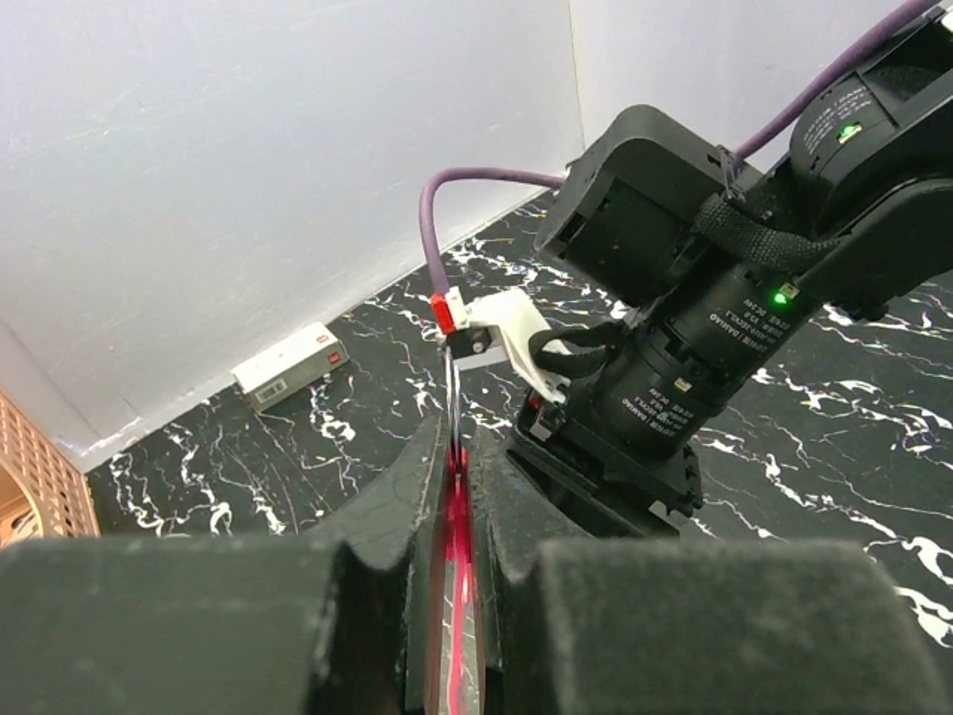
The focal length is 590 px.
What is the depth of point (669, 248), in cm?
23.6
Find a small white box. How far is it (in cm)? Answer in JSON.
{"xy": [306, 356], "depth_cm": 62.5}
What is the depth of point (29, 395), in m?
0.59
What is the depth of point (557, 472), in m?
0.28
